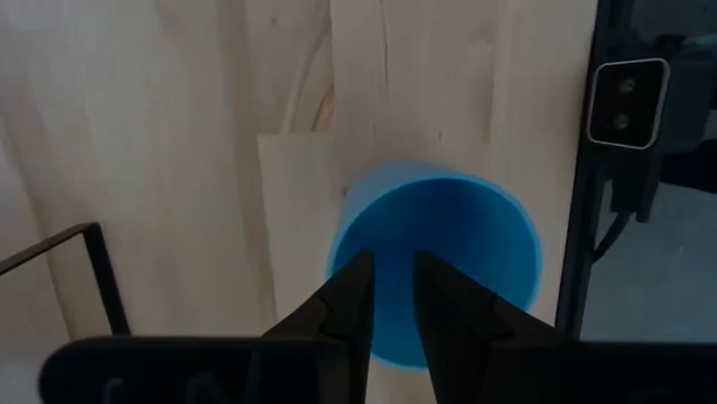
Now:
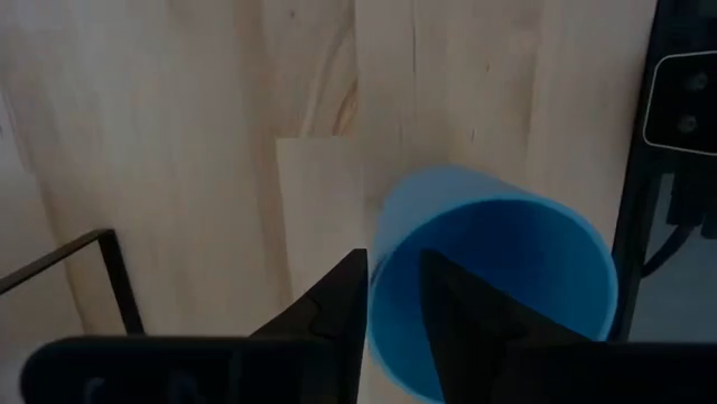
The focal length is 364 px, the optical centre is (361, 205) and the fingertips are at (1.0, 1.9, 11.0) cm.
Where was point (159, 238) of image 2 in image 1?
[144, 232]
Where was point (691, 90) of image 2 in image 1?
[623, 92]
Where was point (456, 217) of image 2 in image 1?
[413, 198]
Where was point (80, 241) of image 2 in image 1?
[63, 234]
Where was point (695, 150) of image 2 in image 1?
[627, 145]
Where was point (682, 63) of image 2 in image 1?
[615, 70]
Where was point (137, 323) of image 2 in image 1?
[121, 318]
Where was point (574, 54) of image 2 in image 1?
[527, 61]
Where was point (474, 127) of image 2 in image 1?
[441, 128]
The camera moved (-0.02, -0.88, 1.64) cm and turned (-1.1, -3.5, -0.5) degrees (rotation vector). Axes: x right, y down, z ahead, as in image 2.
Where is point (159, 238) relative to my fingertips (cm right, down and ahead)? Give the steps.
Same point in image 1: (144, 232)
Lens distortion: small
With the camera's turn undone = (144, 232) rotated by (1.1, 3.5, 0.5) degrees = (173, 222)
Shift in y = 222 - 238 = -16 px
Pixels from centre = 222 - 205 = 17 px
Depth = (focal length * move down - pixels from centre * move ahead) / shift = (364 * (-0.88) - 17 * 1.64) / (-16) = (-320.32 - 27.88) / (-16) = -348.2 / (-16) = 21.8 cm
Right of the camera = (x - centre x) * depth / focal length = (159 - 361) * 21.8 / 364 = -12.1 cm
Down from the camera = (y - centre y) * depth / focal length = (238 - 205) * 21.8 / 364 = 2.0 cm
Offset = (right, down, depth) - fingertips = (-12.1, 2.0, 21.8) - (1.0, 1.9, 11.0) = (-13.1, 0.1, 10.8) cm
Between the fingers? no
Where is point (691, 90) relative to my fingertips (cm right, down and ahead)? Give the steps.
Same point in image 1: (623, 92)
Lens distortion: small
With the camera's turn undone = (623, 92) rotated by (1.1, 3.5, 0.5) degrees = (661, 81)
Shift in x = 661 - 691 = -30 px
Pixels from centre = 661 - 361 = 300 px
Depth = (focal length * move right - pixels from centre * move ahead) / shift = (364 * (-0.02) - 300 * 1.64) / (-30) = (-7.28 - 492) / (-30) = -499.28 / (-30) = 16.6 cm
Right of the camera ~ 15.3 cm
Down from the camera ~ -5.3 cm
Offset = (right, down, depth) - fingertips = (15.3, -5.3, 16.6) - (1.0, 1.9, 11.0) = (14.3, -7.2, 5.6) cm
Between the fingers? no
